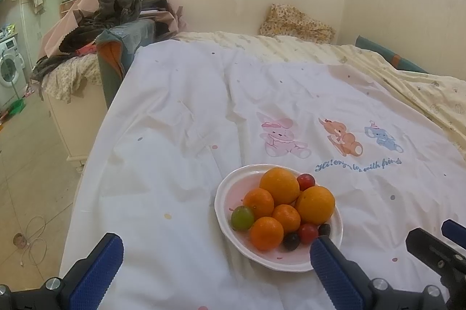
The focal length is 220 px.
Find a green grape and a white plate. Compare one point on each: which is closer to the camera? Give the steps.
Green grape: pixel (242, 219), depth ≈ 28.5 cm
White plate: pixel (246, 178), depth ≈ 35.7 cm
Compare the depths: 28.5 < 35.7
Closer to the camera: green grape
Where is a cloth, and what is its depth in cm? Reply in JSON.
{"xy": [286, 19], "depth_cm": 130.4}
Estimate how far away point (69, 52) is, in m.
0.581
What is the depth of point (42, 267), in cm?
64.4
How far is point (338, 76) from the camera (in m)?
0.774
